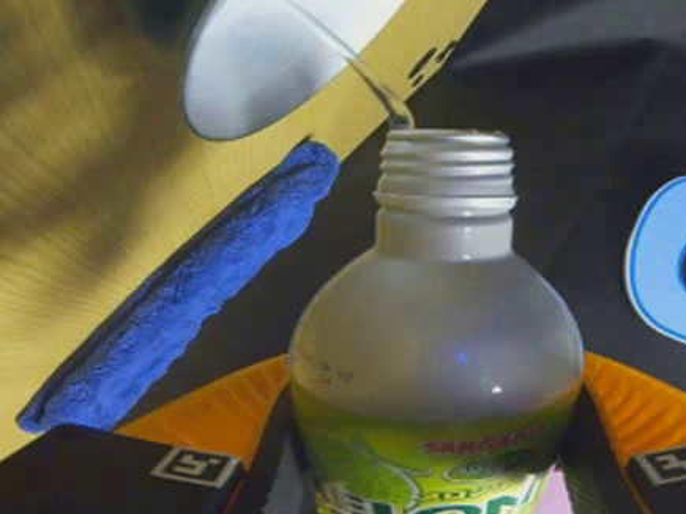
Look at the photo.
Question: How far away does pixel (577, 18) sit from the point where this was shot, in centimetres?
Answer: 51.8 centimetres

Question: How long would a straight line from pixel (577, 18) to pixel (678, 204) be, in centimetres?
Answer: 30.2 centimetres

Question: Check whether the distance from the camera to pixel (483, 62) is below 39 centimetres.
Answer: no

